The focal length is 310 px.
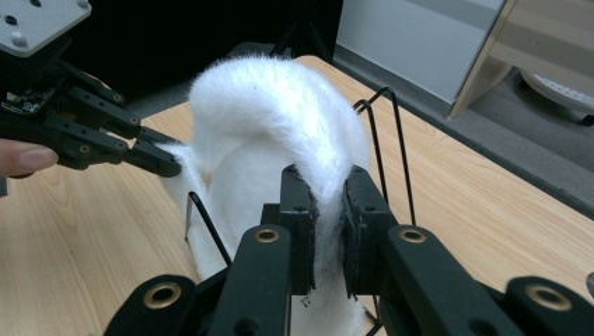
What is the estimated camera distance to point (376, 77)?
5.436ft

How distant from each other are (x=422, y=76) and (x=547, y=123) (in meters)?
0.635

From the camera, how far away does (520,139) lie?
136.0 centimetres

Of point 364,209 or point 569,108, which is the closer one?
point 364,209

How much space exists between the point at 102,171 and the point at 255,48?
152.8 cm

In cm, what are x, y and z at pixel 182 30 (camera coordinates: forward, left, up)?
(142.2, 53.3, 64.7)

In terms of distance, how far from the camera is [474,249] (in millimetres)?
330

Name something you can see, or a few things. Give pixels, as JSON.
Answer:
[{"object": "hat", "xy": [273, 105]}]

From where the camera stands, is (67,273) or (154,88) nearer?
(67,273)

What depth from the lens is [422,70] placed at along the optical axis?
1439 mm

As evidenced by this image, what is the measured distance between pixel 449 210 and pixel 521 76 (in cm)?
184.1

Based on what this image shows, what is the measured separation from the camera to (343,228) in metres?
0.092

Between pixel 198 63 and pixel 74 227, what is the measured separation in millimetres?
1430

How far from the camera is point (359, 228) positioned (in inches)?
3.00

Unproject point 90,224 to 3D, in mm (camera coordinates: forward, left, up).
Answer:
(336, 229, -63)

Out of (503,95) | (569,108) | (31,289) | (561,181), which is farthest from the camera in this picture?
(503,95)

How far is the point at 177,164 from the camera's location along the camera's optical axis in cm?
22.9

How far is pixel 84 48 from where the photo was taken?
1195 mm
